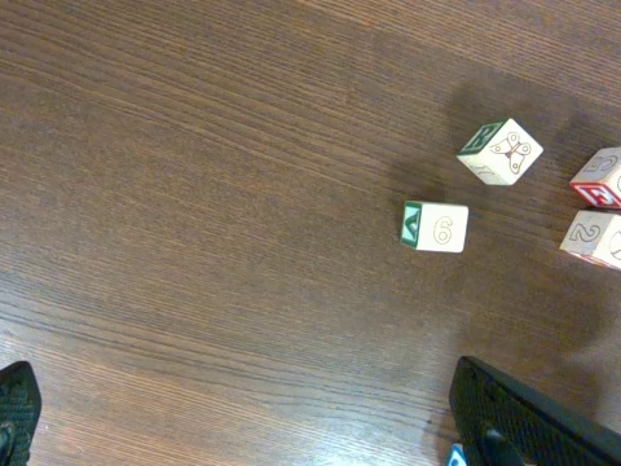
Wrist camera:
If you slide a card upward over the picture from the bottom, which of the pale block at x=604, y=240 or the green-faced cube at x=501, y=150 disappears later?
The green-faced cube.
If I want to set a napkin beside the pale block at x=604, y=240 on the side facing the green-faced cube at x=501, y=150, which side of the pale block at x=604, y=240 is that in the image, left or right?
Left.
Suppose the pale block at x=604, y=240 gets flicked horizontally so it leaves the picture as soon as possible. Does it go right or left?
Right.
